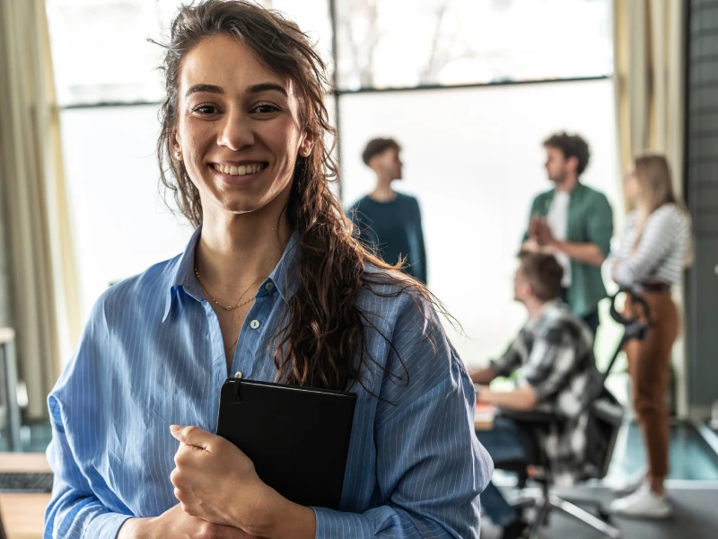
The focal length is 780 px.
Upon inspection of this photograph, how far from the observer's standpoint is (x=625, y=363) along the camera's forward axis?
4.77 m

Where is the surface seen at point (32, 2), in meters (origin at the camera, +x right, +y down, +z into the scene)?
(-2.00, -1.64, 4.72)

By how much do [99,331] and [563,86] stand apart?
13.5 ft

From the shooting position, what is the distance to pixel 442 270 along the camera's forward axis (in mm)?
4903

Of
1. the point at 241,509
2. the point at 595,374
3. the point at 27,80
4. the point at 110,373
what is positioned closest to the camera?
the point at 241,509

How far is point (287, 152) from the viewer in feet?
3.04

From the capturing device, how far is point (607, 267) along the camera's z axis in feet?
14.3

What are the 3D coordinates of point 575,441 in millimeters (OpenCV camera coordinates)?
(746, 592, 2690)

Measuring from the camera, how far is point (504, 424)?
2.92 m

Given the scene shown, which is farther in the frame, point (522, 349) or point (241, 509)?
point (522, 349)

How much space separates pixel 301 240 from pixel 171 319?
20 cm

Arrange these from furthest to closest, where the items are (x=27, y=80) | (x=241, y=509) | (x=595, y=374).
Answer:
1. (x=27, y=80)
2. (x=595, y=374)
3. (x=241, y=509)

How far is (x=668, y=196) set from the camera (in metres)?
3.43

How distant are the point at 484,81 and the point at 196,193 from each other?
12.7 ft

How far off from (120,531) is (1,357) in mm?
3228

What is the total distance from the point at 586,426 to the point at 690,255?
229cm

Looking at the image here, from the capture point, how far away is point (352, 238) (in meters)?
1.05

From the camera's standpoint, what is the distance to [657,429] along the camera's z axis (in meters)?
3.37

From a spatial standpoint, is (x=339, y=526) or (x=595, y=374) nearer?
(x=339, y=526)

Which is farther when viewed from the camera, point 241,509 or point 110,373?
point 110,373

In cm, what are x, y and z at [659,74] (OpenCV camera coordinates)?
(168, -109, 439)

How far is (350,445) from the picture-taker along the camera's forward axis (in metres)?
0.91

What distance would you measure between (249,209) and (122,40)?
179 inches
